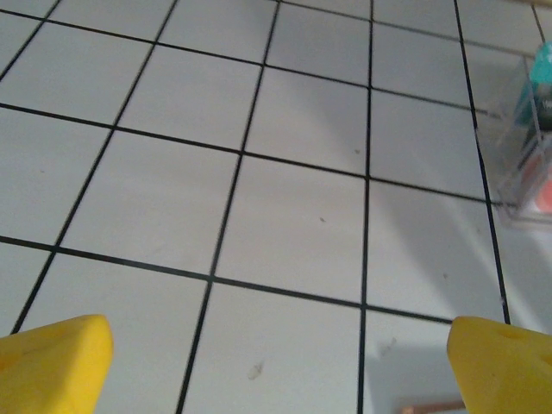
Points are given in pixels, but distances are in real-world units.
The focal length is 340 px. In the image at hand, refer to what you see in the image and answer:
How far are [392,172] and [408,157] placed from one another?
0.023 m

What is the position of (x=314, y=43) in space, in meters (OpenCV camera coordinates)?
(0.039, -0.161, 0.331)

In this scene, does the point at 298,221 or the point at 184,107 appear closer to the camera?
the point at 298,221

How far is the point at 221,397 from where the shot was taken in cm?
18.7

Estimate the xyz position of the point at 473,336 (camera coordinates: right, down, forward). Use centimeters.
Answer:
(4.9, 3.2, 8.4)

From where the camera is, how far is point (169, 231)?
22.7 centimetres

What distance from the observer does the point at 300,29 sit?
33.8cm

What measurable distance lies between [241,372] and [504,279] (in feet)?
0.634

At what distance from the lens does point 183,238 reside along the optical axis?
0.226m

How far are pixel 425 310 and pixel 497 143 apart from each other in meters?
0.159

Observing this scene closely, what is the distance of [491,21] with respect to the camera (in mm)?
384

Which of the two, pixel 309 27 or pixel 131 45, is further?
pixel 309 27

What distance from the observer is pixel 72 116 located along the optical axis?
0.848 feet

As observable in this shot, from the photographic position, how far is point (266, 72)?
30.5cm

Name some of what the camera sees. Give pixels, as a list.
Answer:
- holder (430,405)
- teal card (542,82)

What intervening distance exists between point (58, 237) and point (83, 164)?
56mm

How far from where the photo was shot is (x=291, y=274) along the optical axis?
0.224 metres

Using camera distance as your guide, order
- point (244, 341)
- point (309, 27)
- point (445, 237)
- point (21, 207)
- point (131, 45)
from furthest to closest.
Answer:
1. point (309, 27)
2. point (131, 45)
3. point (445, 237)
4. point (21, 207)
5. point (244, 341)
